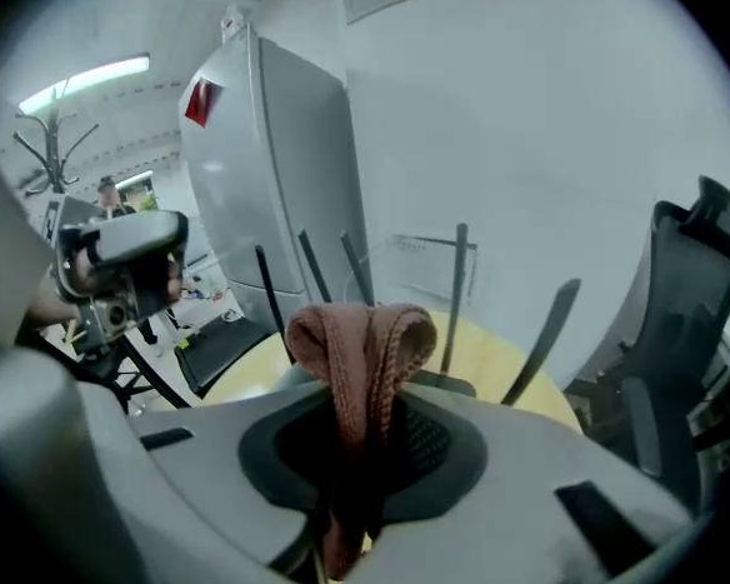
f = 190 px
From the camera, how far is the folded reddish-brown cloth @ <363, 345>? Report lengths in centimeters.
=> 9.1 centimeters from the camera.
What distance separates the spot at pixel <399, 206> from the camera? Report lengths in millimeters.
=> Depth: 574 millimeters.
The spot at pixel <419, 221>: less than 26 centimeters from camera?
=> no
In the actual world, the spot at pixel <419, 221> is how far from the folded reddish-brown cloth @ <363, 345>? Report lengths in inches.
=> Around 22.0 inches, point to point.
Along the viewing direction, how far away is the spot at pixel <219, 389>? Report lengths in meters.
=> It's 0.271 meters away.
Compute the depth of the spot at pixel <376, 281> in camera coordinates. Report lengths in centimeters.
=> About 80.0 centimeters.
